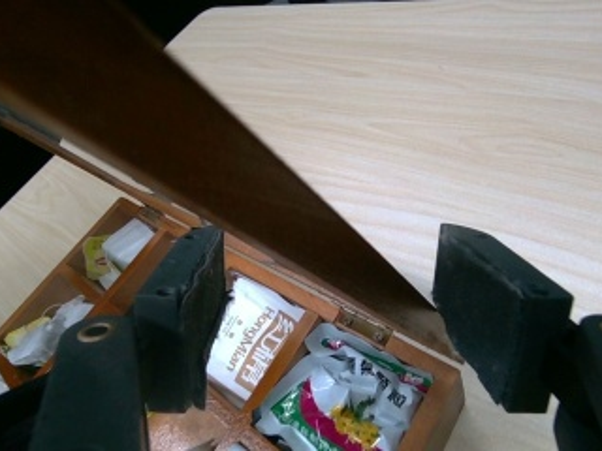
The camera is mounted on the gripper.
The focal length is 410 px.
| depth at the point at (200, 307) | 7.7cm |
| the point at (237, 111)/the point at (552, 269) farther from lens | The point at (237, 111) |
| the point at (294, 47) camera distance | 43.8cm |
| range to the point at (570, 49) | 29.6cm |
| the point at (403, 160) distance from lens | 29.2cm |
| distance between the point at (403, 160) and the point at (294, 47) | 22.1cm |
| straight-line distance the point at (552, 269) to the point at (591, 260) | 1.9cm |
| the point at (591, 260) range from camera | 21.0cm |
